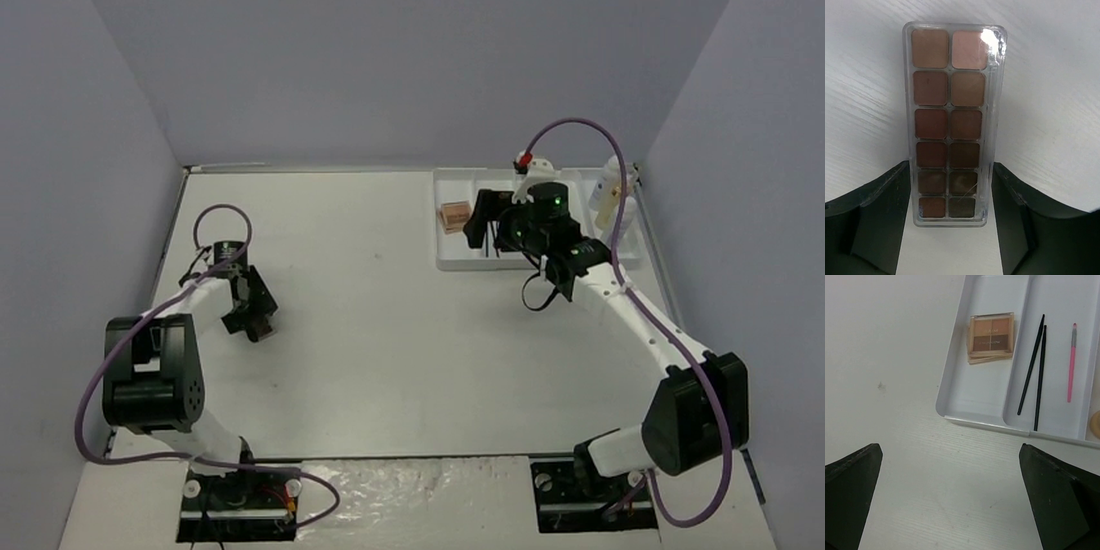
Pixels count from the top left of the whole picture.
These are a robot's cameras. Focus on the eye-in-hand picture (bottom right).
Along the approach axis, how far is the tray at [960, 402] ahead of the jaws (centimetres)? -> approx. 17.4 cm
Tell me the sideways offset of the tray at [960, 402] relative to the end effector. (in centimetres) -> 1.6 cm to the right
